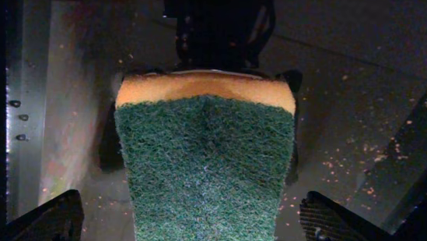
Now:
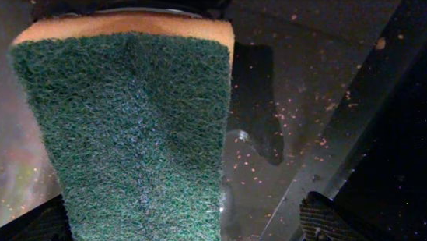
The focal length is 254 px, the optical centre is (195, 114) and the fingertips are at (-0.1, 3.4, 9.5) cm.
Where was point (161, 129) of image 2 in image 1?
[224, 176]
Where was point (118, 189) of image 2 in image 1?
[180, 224]
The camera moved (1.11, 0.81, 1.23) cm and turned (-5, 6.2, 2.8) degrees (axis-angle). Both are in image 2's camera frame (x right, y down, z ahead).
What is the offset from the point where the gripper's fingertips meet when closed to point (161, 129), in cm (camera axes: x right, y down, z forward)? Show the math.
Match in image 1: (224, 176)
Lens distortion: small
With the camera's turn undone = (224, 176) rotated by (5, -6.2, -2.8) degrees = (199, 152)
Shift in x = 199 - 161 = 38 px
Pixels from centre = 199 - 195 = 4 px
Depth = (focal length * move right - pixels from centre * move ahead) / shift = (254 * 1.11 - 4 * 1.23) / 38 = (281.94 - 4.92) / 38 = 277.02 / 38 = 7.3 cm
Right of the camera = (x - centre x) * depth / focal length = (161 - 195) * 7.3 / 254 = -1.0 cm
Down from the camera = (y - centre y) * depth / focal length = (129 - 114) * 7.3 / 254 = 0.4 cm
Offset = (right, down, depth) - fingertips = (-1.0, 0.4, 7.3) - (-0.1, 3.4, 9.5) = (-0.9, -3.0, -2.2) cm
Between the fingers? no
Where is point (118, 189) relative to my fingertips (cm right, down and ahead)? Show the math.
Match in image 1: (180, 224)
Lens distortion: small
With the camera's turn undone = (180, 224) rotated by (5, -6.2, -2.8) degrees = (158, 201)
Shift in x = 158 - 118 = 40 px
Pixels from centre = 158 - 195 = -37 px
Depth = (focal length * move right - pixels from centre * move ahead) / shift = (254 * 1.11 - (-37) * 1.23) / 40 = (281.94 - (-45.51)) / 40 = 327.45 / 40 = 8.2 cm
Right of the camera = (x - centre x) * depth / focal length = (118 - 195) * 8.2 / 254 = -2.5 cm
Down from the camera = (y - centre y) * depth / focal length = (189 - 114) * 8.2 / 254 = 2.4 cm
Offset = (right, down, depth) - fingertips = (-2.5, 2.4, 8.2) - (-0.1, 3.4, 9.5) = (-2.4, -1.0, -1.3) cm
Between the fingers? maybe
